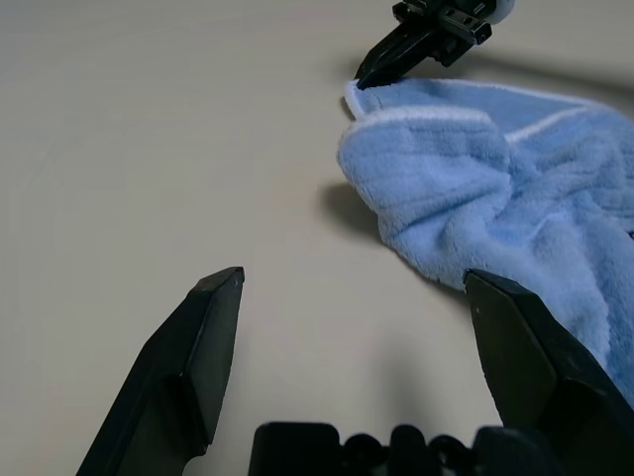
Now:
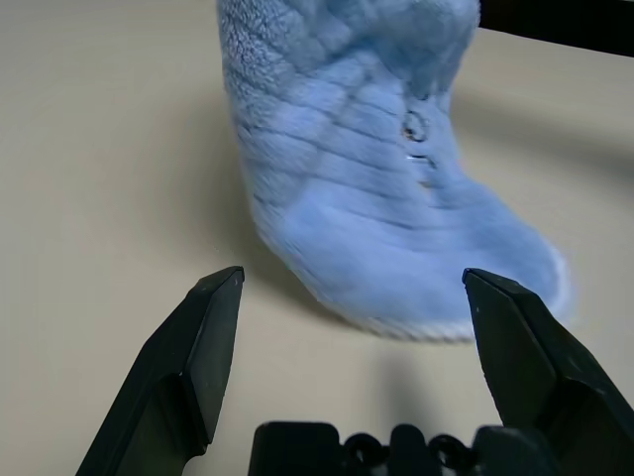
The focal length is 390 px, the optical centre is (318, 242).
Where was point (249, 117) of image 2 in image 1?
moved
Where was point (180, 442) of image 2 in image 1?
on the gripper
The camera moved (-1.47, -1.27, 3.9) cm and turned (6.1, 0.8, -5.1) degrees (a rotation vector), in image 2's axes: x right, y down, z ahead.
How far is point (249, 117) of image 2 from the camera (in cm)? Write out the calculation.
In image 1: it moved, so can't triangulate
Estimated depth ≈ 14.0 cm
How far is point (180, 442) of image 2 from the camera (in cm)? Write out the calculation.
In image 1: it moves with the camera, so can't triangulate
Estimated depth ≈ 7.5 cm
